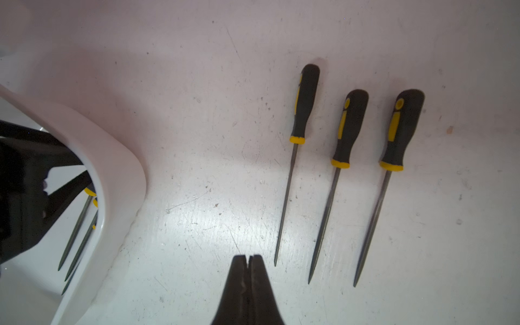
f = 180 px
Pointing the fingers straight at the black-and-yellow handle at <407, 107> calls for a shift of 121 millimeters right and 60 millimeters up.
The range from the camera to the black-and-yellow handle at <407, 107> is 143 millimeters.
